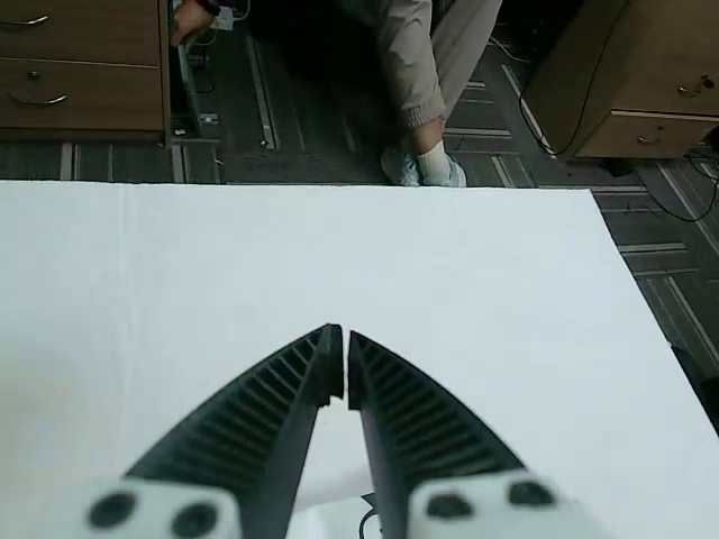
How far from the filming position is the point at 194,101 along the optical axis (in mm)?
1403

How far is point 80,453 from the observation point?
9.82 inches

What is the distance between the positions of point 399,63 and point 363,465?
0.982 meters

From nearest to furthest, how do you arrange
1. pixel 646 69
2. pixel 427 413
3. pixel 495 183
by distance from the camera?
pixel 427 413 < pixel 646 69 < pixel 495 183

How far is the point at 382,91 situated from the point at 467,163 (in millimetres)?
386

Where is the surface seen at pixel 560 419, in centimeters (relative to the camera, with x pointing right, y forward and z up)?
(12.4, 33.2, -9.8)

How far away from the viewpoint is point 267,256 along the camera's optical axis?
1.109 feet

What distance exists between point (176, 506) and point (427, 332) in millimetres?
275

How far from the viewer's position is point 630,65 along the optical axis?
1.240 metres

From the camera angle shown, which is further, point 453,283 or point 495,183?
point 495,183

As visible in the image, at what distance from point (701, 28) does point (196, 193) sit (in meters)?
1.257

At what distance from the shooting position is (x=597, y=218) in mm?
448

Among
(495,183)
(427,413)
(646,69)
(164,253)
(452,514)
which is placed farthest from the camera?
(495,183)

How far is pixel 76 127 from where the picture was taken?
118.3 cm

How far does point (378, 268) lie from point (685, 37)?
3.886ft

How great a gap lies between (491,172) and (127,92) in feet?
3.250

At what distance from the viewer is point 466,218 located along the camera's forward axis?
0.405m

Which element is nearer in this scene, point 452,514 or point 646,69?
point 452,514

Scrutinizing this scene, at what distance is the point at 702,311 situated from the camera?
4.563 ft

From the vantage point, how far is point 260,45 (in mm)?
1609

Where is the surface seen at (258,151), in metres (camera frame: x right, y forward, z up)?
(-0.302, 1.376, 0.323)

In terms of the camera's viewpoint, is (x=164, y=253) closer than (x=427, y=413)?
No

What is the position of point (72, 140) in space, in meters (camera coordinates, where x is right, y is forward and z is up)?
(-0.721, 1.230, 0.312)
